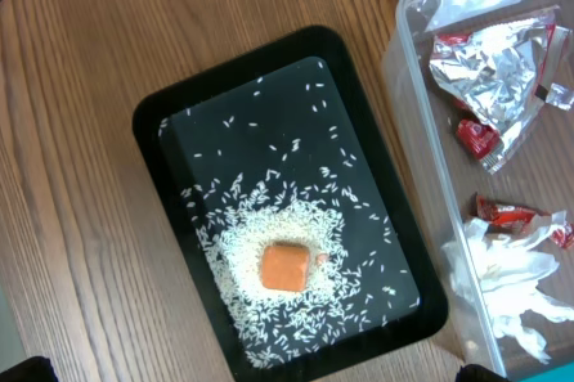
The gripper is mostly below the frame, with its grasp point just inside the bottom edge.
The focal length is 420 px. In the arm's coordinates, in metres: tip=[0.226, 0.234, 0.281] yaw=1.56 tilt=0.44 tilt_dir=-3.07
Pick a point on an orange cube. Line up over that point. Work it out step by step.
Orange cube: pixel (285, 263)
Spot straight below the gripper: (267, 265)
Gap right in the picture: about 0.015 m
Gap up in the picture: about 0.002 m
Picture right, in the arm's axes = (cos(yaw), sin(yaw)) = (cos(1.56), sin(1.56)) = (0.011, 1.000)
Picture up, in the arm's axes = (-sin(yaw), cos(yaw)) = (-1.000, 0.011)
Move = gap right * picture right + gap up * picture up = 0.015 * (0.011, 1.000) + 0.002 * (-1.000, 0.011) = (-0.002, 0.015) m
Target = tip + move = (0.226, 0.234) + (-0.002, 0.015) = (0.224, 0.249) m
Distance to move = sqrt((-0.002)^2 + 0.015^2) = 0.015 m
Lined up before the move (within 0.02 m)? 0.015 < 0.02, so yes
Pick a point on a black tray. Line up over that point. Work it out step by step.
Black tray: pixel (313, 45)
Spot straight below the gripper: (267, 265)
Gap right in the picture: about 0.039 m
Gap up in the picture: about 0.192 m
Picture right, in the arm's axes = (cos(yaw), sin(yaw)) = (cos(1.56), sin(1.56)) = (0.011, 1.000)
Picture up, in the arm's axes = (-sin(yaw), cos(yaw)) = (-1.000, 0.011)
Move = gap right * picture right + gap up * picture up = 0.039 * (0.011, 1.000) + 0.192 * (-1.000, 0.011) = (-0.192, 0.041) m
Target = tip + move = (0.226, 0.234) + (-0.192, 0.041) = (0.034, 0.275) m
Distance to move = sqrt((-0.192)^2 + 0.041^2) = 0.196 m
Lined up before the move (within 0.02 m)? 0.196 >= 0.02, so no
